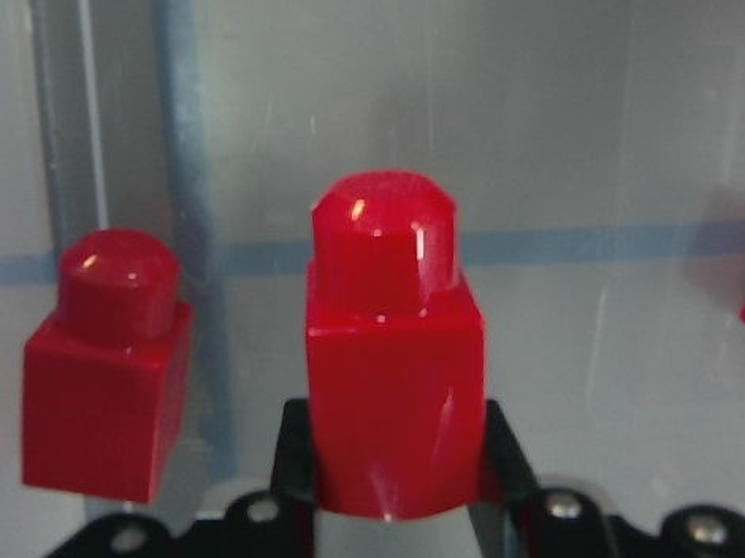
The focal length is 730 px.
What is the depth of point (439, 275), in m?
0.14
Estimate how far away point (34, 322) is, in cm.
19.4
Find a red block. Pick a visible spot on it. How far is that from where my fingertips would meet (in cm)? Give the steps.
Where the fingertips would meet: at (391, 444), depth ≈ 16.0 cm
Red block: at (105, 363), depth ≈ 15.7 cm
Forward = object depth − fingertip depth = 15.7 − 16.0 = -0.3 cm
Right of the fingertips ≈ -6.1 cm
Down from the fingertips ≈ -1.8 cm
Straight-line distance = √(forward² + right² + down²) = √((-0.3)² + (-6.1)² + (-1.8)²) = 6.4 cm
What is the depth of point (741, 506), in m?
0.22
